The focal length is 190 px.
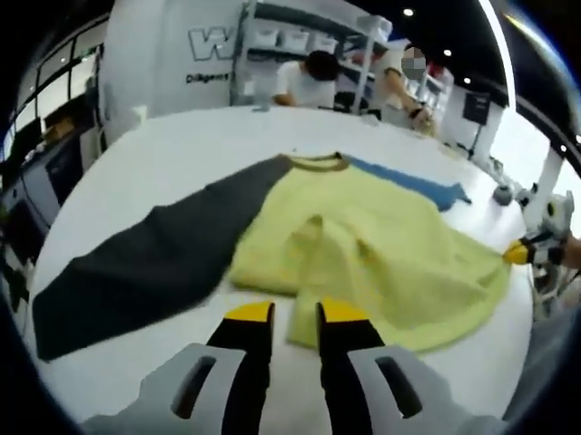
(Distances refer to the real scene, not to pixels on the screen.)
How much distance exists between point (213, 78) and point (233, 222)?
97.36 inches

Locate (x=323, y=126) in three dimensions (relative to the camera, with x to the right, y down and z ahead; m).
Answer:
(0.100, -0.315, 0.607)

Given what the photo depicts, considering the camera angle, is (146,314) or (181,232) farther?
(181,232)

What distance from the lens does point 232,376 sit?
4.4 centimetres

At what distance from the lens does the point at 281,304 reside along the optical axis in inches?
5.39

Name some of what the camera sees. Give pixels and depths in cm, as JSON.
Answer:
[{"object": "yellow garment", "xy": [381, 262], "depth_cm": 15.8}]

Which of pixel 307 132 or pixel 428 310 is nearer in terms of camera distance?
pixel 428 310

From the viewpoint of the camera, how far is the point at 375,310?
0.447ft

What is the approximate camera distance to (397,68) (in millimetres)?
949

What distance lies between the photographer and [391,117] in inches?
48.62

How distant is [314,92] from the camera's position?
1116mm

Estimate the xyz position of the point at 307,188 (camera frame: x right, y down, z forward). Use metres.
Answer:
(0.017, -0.040, 0.259)

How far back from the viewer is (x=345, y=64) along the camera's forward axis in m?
1.676

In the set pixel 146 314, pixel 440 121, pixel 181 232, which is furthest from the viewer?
pixel 440 121

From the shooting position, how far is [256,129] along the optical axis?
47.4 cm

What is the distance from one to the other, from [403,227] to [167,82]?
259.2cm

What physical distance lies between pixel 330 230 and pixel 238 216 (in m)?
0.093

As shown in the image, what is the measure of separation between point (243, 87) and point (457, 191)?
1874 millimetres
